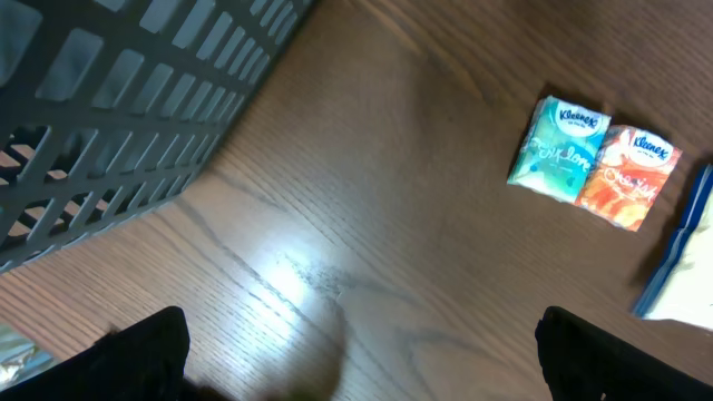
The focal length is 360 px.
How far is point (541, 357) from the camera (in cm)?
9.5
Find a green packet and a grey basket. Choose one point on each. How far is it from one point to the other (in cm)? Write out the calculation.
Green packet: at (568, 127), depth ≈ 28.2 cm
Grey basket: at (132, 74), depth ≈ 15.3 cm
Difference across the image ≈ 26.2 cm
Depth difference = 28.2 - 15.3 = 12.9 cm
Straight-line distance = √(difference across the image² + depth difference²) = √(26.2² + 12.9²) = 29.2 cm
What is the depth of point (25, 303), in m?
0.36
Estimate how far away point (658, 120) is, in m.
0.30
